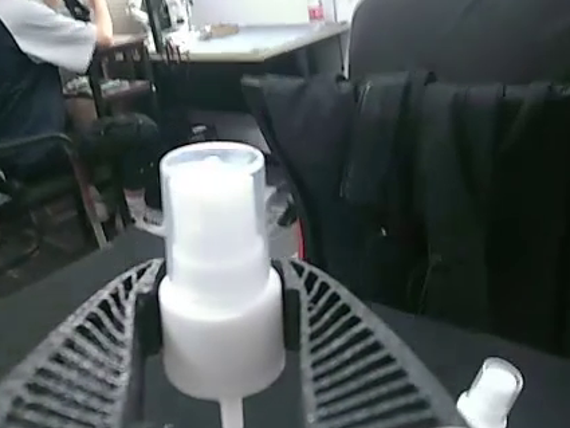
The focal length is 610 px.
From the lens, point x=78, y=295 is about 2.1 feet away.
From the lens, point x=216, y=3 is about 9.7 feet away.
From the lens, point x=27, y=171 is about 6.1 feet away.
From the lens, point x=87, y=97 is about 7.2 feet away.
From the lens, point x=157, y=71 is about 8.4 feet away.
From the lens, point x=134, y=87 is about 7.8 feet away.
From the viewpoint of this photo, point x=472, y=6 is 2.2 feet away.
